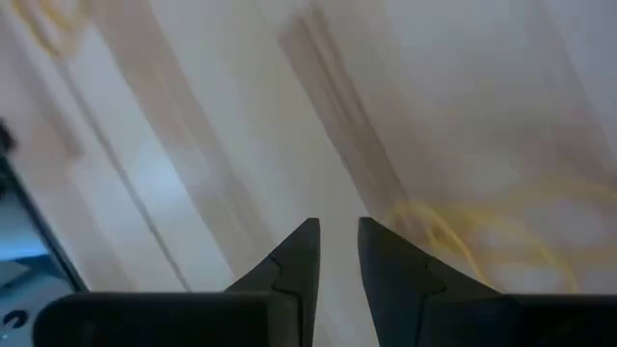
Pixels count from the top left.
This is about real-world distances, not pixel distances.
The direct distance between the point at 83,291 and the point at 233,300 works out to 0.29 m.
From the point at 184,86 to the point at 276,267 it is 0.13 m.
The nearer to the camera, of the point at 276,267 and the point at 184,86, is the point at 276,267.
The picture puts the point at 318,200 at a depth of 0.16 m.
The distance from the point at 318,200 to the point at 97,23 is 0.16 m.
